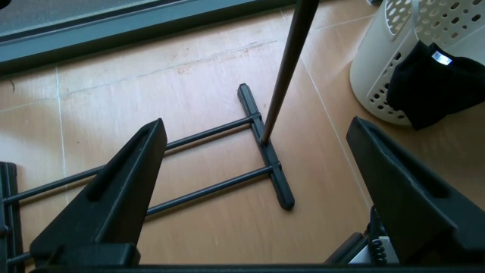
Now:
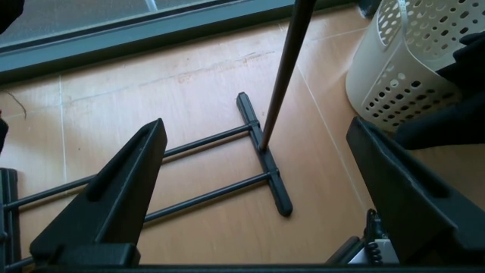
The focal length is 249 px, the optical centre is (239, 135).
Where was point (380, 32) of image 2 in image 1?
[387, 20]
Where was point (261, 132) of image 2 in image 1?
[262, 124]
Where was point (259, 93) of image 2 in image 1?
[261, 84]
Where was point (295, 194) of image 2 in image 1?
[297, 188]
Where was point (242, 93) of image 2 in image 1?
[244, 85]
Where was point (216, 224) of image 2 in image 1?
[217, 217]
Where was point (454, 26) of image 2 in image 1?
[465, 13]
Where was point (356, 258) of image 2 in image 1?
[358, 257]
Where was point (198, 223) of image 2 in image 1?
[199, 217]
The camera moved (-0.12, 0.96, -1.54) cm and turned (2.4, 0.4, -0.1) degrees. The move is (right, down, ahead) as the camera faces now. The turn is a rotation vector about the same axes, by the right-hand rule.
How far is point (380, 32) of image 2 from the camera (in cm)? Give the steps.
In image 1: (387, 20)
Lens distortion: small
Corrected for the turn = (387, 20) rotated by (-2.4, -0.4, 0.1) degrees = (382, 33)
Disparity in x = 382 − 380 = 2 px, too small to triangulate
Depth ≈ 58.6 cm
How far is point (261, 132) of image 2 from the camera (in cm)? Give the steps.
In image 1: (262, 124)
Lens distortion: small
Corrected for the turn = (262, 124) rotated by (-2.4, -0.4, 0.1) degrees = (260, 134)
Disparity in y = 134 − 132 = 2 px, too small to triangulate
Depth ≈ 74.1 cm
